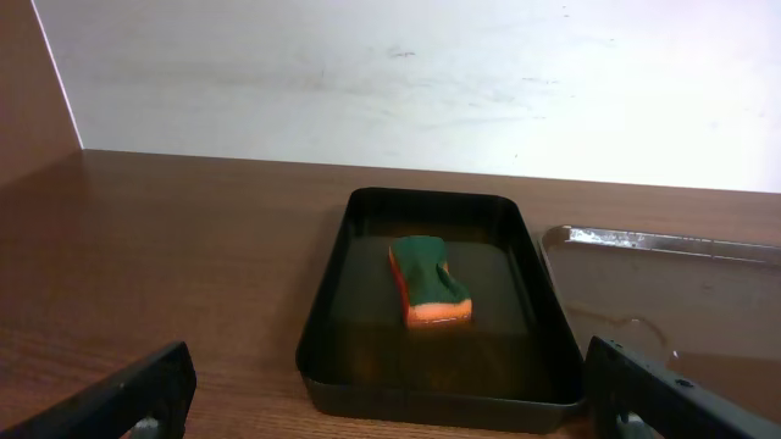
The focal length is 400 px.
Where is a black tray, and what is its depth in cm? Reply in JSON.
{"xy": [325, 318], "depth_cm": 33.1}
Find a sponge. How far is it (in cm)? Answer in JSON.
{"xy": [426, 281], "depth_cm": 34.3}
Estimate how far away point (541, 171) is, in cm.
61.5
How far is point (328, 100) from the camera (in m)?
0.579
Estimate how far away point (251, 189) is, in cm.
54.7
